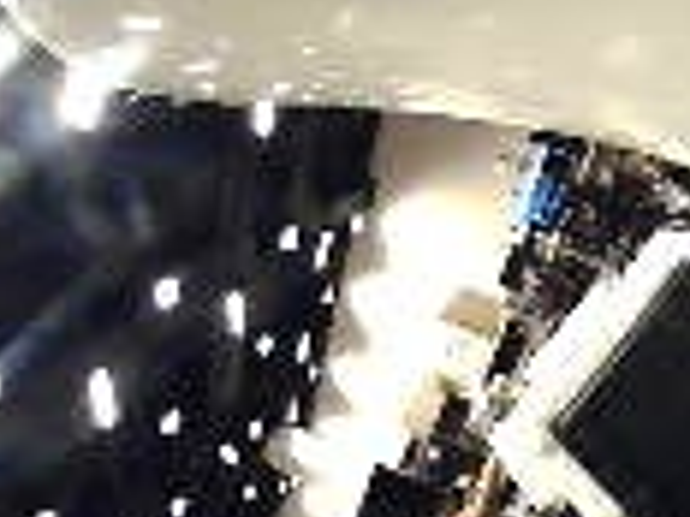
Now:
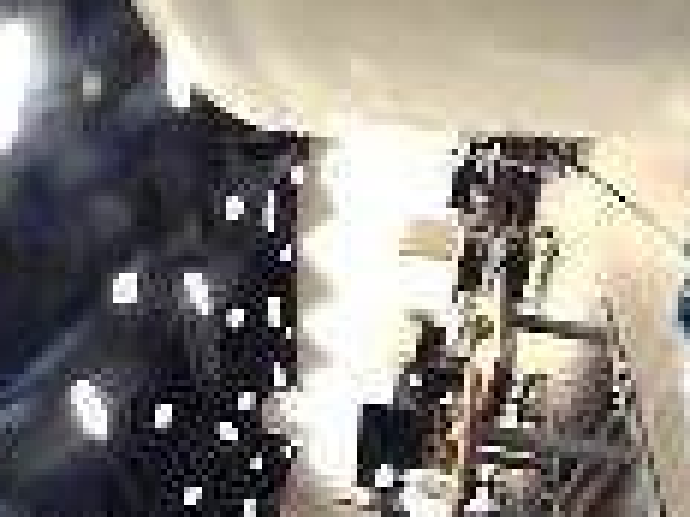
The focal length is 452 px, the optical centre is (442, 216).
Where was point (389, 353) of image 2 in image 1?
[408, 415]
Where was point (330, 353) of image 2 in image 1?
[349, 402]
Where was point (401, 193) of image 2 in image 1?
[455, 261]
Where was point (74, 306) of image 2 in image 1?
[108, 294]
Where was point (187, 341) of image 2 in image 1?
[211, 358]
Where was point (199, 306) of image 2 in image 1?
[231, 325]
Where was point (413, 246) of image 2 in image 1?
[455, 314]
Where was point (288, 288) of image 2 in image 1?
[322, 327]
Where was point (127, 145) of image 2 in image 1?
[202, 158]
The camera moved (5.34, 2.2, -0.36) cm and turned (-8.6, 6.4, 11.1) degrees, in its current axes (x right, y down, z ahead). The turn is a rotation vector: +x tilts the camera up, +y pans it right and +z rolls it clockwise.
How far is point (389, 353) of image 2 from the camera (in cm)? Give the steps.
Same point in image 1: (408, 415)
Lens distortion: too large to triangulate
Depth by eye ~ 612.8 cm
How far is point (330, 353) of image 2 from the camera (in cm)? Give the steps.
Same point in image 1: (349, 402)
Lens distortion: too large to triangulate
Depth by eye ~ 653.9 cm
